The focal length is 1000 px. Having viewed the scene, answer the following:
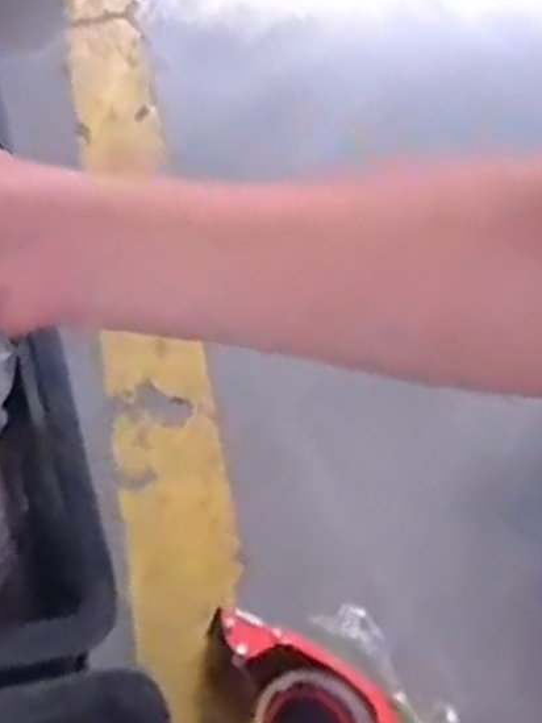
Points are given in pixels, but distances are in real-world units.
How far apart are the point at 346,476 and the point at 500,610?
16.1cm

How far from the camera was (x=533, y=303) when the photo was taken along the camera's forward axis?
14.60 inches

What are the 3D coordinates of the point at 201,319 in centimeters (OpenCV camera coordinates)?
(-2.7, -1.7, 39.1)

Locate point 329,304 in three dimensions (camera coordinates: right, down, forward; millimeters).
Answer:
(21, -22, 383)

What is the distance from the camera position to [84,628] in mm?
481

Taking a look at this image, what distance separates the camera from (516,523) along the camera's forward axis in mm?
876

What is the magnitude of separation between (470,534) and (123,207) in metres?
0.584

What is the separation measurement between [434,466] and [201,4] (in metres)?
0.729

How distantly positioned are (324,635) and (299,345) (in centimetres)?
46.1

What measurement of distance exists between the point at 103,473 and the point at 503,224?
24.83 inches

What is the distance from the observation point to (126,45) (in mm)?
1143

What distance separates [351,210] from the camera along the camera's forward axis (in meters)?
0.369

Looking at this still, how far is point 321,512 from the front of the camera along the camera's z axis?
0.871 metres

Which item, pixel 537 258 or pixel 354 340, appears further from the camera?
pixel 354 340

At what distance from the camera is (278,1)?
1.404m

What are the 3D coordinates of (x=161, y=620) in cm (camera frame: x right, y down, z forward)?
(-8.8, 20.0, 80.4)

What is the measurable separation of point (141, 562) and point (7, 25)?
1.871ft

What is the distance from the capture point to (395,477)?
0.874 metres

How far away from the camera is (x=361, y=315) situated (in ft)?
1.267
